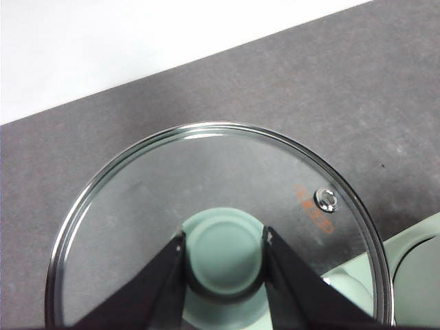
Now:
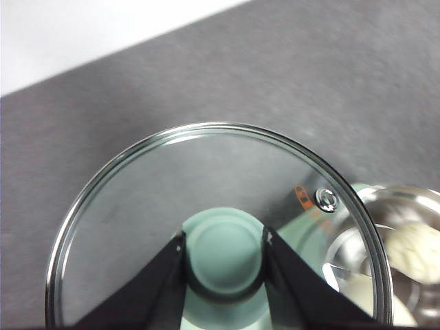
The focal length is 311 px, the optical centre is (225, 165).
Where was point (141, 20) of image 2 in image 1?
[237, 28]
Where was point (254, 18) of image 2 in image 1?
[343, 31]
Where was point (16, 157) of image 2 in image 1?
[118, 146]
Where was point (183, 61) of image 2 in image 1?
[271, 69]
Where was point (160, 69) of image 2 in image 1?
[249, 76]
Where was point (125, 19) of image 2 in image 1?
[224, 26]
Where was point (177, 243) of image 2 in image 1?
on the gripper
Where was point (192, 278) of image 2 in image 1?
on the gripper
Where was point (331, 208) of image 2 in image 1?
moved
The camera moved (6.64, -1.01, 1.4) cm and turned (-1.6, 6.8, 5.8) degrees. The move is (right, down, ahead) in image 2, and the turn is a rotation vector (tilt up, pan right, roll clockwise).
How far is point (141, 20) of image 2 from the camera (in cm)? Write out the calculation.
Match in image 1: (237, 28)
Lens distortion: small
With the camera's turn undone = (237, 28) rotated by (1.6, -6.8, -5.8) degrees = (185, 18)
Shift in x = 185 - 141 = 44 px
Pixels from centre = 185 - 225 = -40 px
Depth = (focal length × move right - pixels from centre × move ahead) / shift = (311 × 6.64 - (-40) × 1.4) / 44 = (2065.04 - (-56)) / 44 = 2121.04 / 44 = 48.2 cm
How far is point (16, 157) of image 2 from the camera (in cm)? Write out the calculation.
Match in image 1: (118, 146)
Lens distortion: small
With the camera's turn undone = (118, 146) rotated by (1.6, -6.8, -5.8) degrees = (73, 150)
Shift in x = 73 - 16 = 57 px
Pixels from centre = 73 - 225 = -152 px
Depth = (focal length × move right - pixels from centre × move ahead) / shift = (311 × 6.64 - (-152) × 1.4) / 57 = (2065.04 - (-212.8)) / 57 = 2277.84 / 57 = 40.0 cm
